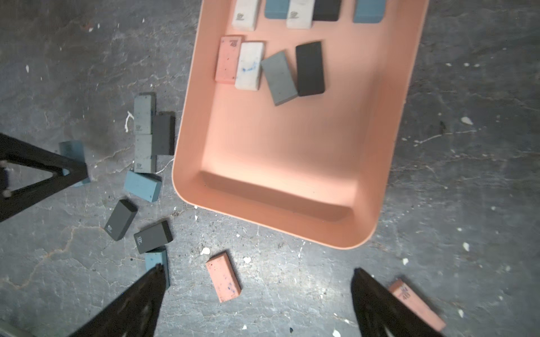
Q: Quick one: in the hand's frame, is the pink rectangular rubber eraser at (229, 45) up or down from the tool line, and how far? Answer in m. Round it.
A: 0.11 m up
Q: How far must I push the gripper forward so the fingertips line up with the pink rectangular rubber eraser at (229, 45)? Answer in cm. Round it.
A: 18 cm
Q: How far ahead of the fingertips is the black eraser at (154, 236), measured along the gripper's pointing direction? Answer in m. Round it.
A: 0.11 m
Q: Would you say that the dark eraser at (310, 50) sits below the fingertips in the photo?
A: no
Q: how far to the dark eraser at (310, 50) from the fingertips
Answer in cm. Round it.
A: 19 cm
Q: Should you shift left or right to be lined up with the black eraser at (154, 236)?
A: left
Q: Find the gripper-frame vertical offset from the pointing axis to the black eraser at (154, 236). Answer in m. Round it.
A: 0.08 m down
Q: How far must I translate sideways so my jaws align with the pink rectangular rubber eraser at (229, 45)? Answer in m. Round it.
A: 0.04 m to the left
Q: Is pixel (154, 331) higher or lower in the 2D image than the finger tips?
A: lower
